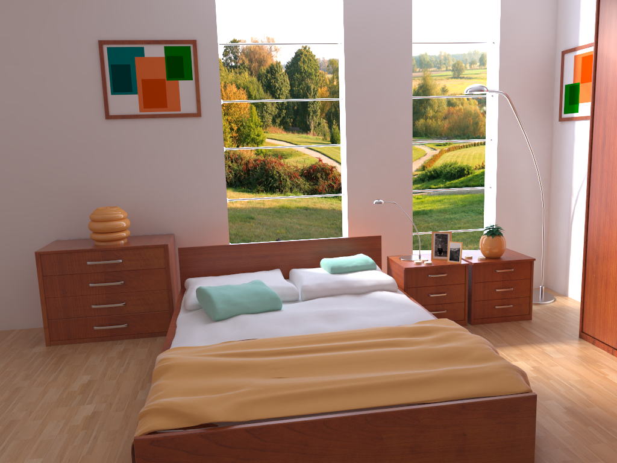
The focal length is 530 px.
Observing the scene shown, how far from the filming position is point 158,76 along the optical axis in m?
3.67

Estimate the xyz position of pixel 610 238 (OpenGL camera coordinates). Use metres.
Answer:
(1.68, -0.04, -2.96)

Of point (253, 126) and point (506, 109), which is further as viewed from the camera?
point (253, 126)

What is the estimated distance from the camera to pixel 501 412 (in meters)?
1.94

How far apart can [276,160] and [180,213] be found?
2297mm

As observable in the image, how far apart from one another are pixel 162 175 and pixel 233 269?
839 mm

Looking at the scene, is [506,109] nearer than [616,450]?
No

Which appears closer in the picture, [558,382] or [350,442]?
[350,442]

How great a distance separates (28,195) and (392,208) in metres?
2.59

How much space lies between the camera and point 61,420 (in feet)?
8.14

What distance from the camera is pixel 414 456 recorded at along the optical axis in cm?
191

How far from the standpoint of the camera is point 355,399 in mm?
1935

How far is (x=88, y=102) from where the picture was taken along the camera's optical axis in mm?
3627

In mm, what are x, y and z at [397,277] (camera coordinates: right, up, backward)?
(593, -303, -3563)

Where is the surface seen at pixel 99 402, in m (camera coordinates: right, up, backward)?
(-1.03, -0.85, -2.65)

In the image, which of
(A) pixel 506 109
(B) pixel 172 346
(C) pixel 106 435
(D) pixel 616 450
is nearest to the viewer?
(D) pixel 616 450

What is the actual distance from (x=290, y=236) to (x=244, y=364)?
3951 mm

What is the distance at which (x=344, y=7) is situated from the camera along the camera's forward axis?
12.4 feet

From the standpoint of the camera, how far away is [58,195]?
369 centimetres

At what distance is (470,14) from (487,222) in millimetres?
2625

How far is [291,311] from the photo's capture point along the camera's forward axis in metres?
2.94

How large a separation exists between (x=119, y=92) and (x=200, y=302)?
1637 mm

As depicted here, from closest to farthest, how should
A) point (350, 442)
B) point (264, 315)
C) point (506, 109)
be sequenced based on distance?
point (350, 442)
point (264, 315)
point (506, 109)
